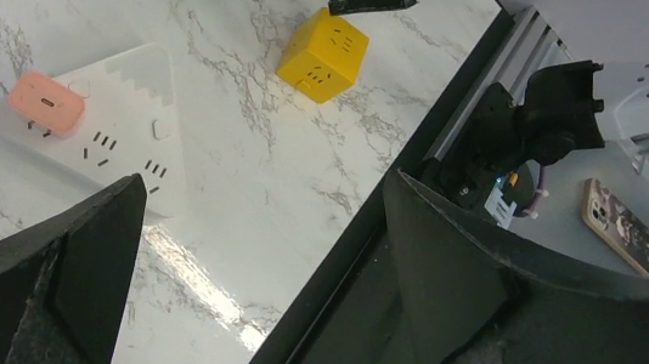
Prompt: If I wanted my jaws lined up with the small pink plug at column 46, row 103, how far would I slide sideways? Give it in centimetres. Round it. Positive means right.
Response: -13

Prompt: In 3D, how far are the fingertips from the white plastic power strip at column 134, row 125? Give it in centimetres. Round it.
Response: 23

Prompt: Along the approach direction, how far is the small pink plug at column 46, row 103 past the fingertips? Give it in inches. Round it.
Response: 5

